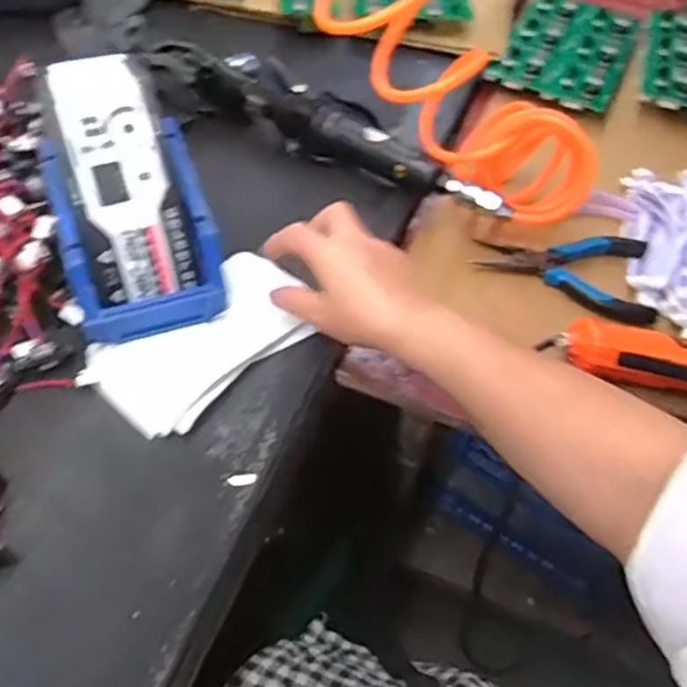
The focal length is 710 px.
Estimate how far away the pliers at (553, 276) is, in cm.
60.6
